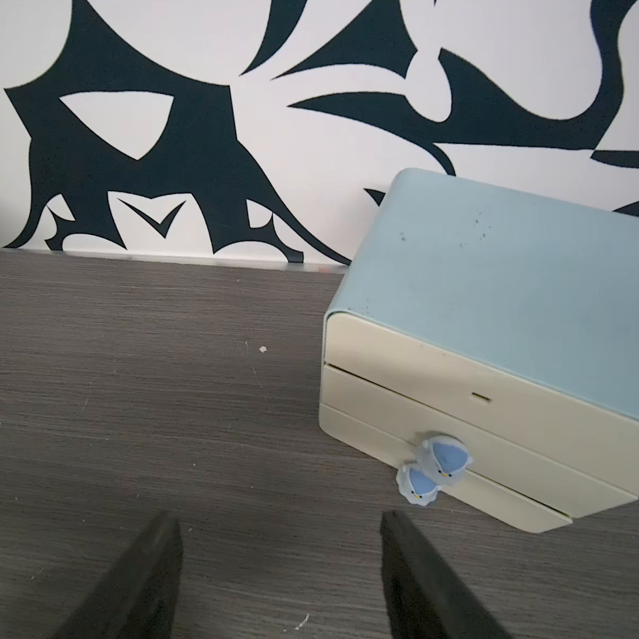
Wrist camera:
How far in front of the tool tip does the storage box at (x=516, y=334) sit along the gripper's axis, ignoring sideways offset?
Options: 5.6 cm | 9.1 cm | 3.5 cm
9.1 cm
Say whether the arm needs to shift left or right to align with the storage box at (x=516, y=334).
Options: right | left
right
